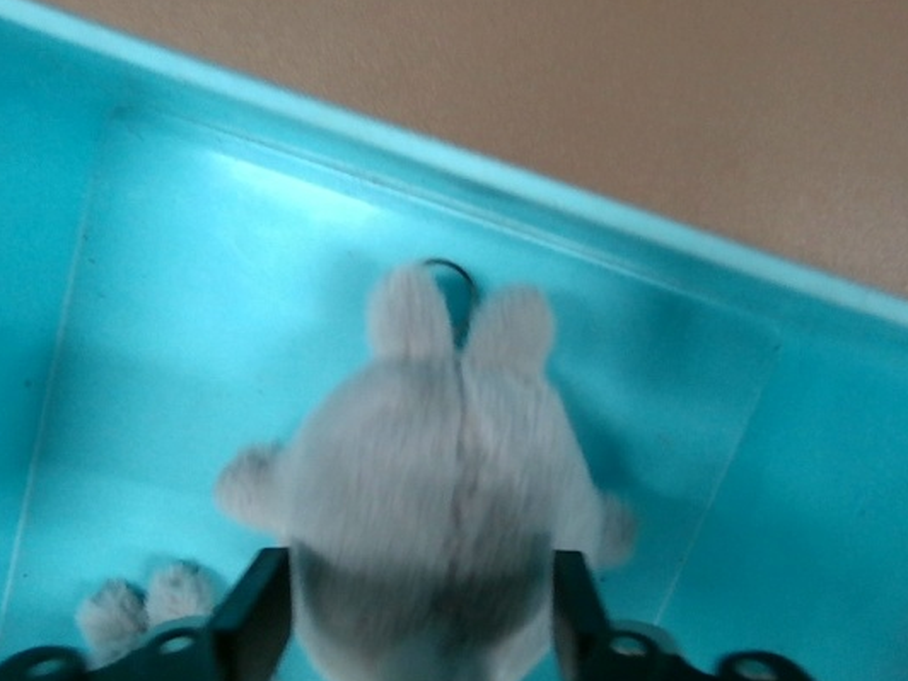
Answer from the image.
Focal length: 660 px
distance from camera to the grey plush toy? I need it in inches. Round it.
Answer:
6 inches
